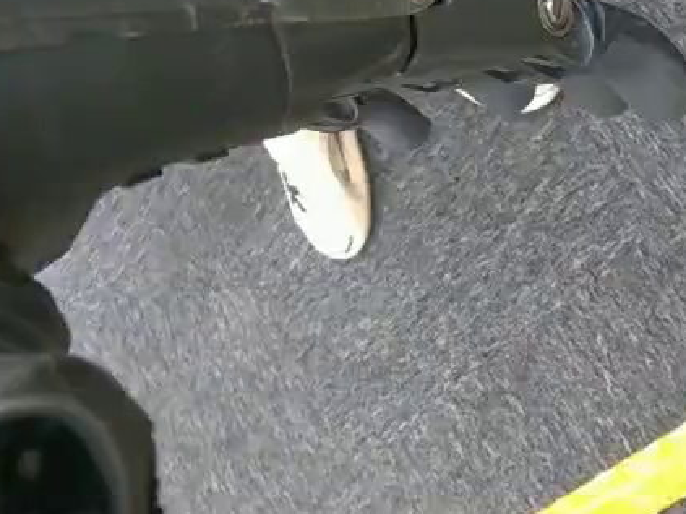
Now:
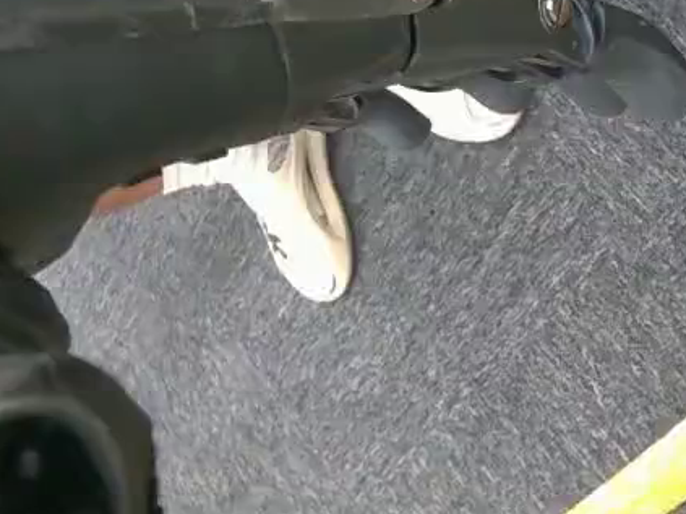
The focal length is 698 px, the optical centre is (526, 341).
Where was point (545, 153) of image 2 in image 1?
[580, 131]
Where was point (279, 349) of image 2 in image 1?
[288, 301]
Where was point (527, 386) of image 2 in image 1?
[537, 367]
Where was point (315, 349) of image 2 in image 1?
[325, 305]
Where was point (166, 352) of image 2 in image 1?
[173, 291]
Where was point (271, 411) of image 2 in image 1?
[275, 361]
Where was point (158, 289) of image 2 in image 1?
[169, 226]
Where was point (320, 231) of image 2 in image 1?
[340, 186]
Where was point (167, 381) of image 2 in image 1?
[172, 321]
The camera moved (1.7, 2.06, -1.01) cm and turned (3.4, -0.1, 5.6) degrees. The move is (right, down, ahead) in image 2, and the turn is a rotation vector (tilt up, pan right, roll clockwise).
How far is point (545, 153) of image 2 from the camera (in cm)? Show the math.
In image 1: (580, 131)
Lens distortion: small
With the camera's turn undone = (580, 131) rotated by (-3.4, 0.1, -5.6) degrees = (562, 171)
Shift in y = 171 − 153 = 18 px
Pixels from centre = 171 − 341 = -170 px
Depth = (focal length × move down − pixels from centre × move ahead) / shift = (698 × 2.06 − (-170) × (-1.01)) / 18 = (1437.88 − 171.7) / 18 = 1266.18 / 18 = 70.3 cm
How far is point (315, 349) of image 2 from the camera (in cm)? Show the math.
In image 1: (325, 305)
Lens distortion: small
With the camera's turn undone = (325, 305) rotated by (-3.4, 0.1, -5.6) degrees = (326, 366)
Shift in y = 366 − 349 = 17 px
Pixels from centre = 366 − 341 = 25 px
Depth = (focal length × move down − pixels from centre × move ahead) / shift = (698 × 2.06 − 25 × (-1.01)) / 17 = (1437.88 − (-25.25)) / 17 = 1463.13 / 17 = 86.1 cm
